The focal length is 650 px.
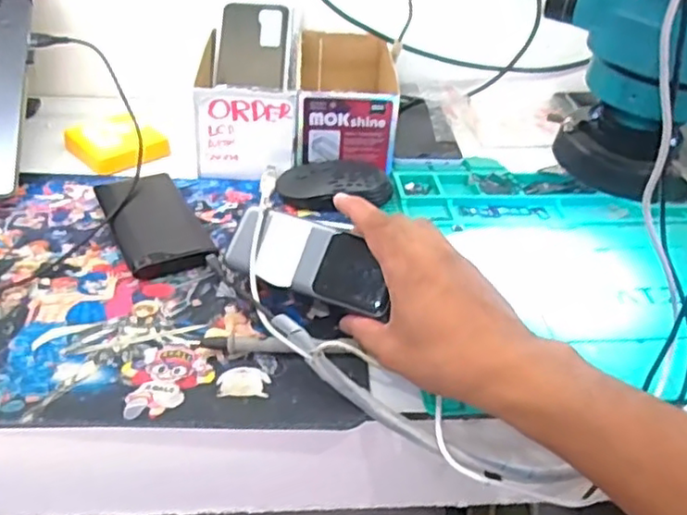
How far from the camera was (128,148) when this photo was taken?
63.6cm

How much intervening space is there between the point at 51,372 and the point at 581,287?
16.33 inches

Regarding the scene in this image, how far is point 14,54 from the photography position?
611mm

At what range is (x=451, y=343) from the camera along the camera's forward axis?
0.37 metres

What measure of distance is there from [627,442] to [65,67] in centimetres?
70.3

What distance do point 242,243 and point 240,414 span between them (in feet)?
0.41

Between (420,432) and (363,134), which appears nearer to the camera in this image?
(420,432)

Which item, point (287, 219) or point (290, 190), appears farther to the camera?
point (290, 190)

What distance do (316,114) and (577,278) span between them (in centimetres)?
27.8

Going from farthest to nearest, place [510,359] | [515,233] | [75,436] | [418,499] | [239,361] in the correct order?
1. [515,233]
2. [418,499]
3. [239,361]
4. [75,436]
5. [510,359]

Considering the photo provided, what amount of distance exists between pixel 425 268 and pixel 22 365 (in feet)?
0.90

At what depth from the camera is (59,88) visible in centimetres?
74.9

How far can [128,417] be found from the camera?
15.95 inches

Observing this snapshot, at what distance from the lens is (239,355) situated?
44.7cm

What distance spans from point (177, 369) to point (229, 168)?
24.7 cm

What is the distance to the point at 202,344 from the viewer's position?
0.45 meters

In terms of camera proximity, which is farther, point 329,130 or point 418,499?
point 329,130

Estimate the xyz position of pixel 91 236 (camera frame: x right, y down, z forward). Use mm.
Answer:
(-212, -18, 542)

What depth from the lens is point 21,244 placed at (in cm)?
53.1

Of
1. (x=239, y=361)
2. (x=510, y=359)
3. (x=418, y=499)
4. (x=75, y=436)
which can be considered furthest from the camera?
(x=418, y=499)

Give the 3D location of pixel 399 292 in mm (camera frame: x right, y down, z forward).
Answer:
(34, 22, 397)

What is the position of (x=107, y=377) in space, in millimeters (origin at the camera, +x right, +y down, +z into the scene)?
(-155, 79, 427)

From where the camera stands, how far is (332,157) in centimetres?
63.2
